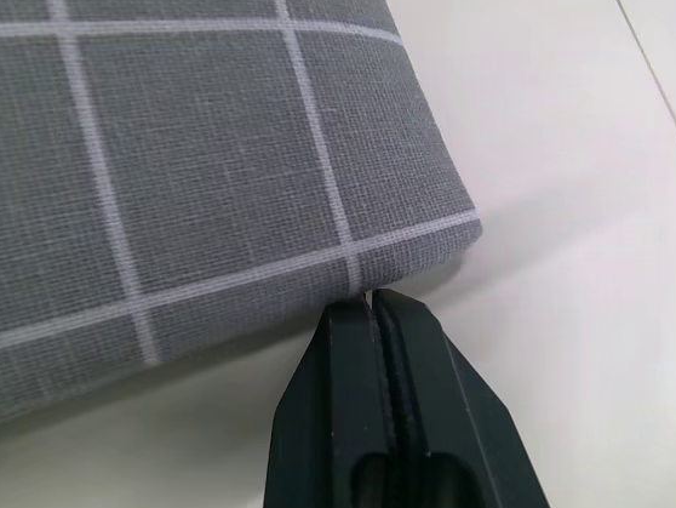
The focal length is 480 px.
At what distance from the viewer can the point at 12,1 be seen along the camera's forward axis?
0.070m

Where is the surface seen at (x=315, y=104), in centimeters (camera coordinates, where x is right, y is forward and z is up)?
(-0.4, 8.7, 2.7)

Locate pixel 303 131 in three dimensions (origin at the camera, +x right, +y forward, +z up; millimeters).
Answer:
(-6, 86, 22)

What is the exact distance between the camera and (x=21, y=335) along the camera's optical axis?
6.4 centimetres

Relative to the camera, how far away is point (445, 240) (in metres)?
0.095

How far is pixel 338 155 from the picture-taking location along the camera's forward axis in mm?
87

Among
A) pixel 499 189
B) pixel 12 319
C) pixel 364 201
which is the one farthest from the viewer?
pixel 499 189

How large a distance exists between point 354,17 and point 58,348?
0.260ft

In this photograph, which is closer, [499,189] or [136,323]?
[136,323]

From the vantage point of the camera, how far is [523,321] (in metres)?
0.116

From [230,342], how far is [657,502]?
0.117 meters

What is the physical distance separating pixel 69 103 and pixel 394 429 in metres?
0.068

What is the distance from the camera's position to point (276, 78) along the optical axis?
85 mm

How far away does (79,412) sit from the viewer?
0.074 metres

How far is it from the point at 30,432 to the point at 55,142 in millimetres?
45

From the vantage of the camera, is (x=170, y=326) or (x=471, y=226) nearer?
(x=170, y=326)

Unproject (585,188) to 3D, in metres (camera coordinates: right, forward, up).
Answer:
(0.071, 0.140, 0.019)

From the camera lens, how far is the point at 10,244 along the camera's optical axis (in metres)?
0.066

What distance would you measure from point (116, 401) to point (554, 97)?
13.9cm

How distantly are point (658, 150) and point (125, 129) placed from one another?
168mm

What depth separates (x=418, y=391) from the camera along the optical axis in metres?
0.063

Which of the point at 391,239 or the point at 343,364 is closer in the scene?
the point at 343,364

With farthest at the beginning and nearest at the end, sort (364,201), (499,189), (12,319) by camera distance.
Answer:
(499,189)
(364,201)
(12,319)
